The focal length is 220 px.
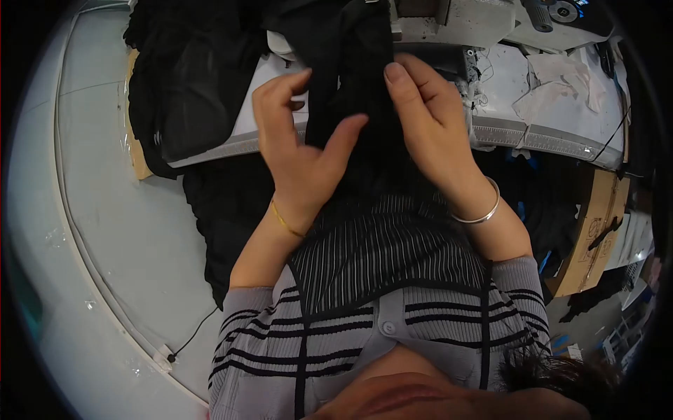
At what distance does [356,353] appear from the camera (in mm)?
147

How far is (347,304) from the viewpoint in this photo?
18.4cm

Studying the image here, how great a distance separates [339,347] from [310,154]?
16.8 cm

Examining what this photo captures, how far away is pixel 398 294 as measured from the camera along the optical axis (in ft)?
0.602

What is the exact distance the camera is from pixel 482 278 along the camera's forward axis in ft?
0.622

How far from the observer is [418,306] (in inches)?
6.85

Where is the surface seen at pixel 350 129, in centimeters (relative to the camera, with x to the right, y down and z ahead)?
(1.0, -6.4, 16.8)

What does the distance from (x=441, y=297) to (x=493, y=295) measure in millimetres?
63

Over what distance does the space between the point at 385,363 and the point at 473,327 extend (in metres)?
0.087

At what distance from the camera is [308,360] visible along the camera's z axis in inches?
5.86

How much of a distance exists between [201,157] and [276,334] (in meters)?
0.349

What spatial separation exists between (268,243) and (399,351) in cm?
20.8

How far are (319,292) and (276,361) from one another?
0.266 feet

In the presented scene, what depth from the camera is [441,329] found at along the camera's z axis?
0.490 ft

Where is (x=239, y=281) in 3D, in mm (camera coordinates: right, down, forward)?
(-158, 116, 303)

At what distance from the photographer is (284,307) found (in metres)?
0.198

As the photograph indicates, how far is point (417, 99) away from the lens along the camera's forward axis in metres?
0.140

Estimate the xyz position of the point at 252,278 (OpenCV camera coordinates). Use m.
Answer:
(-0.127, 0.104, 0.291)
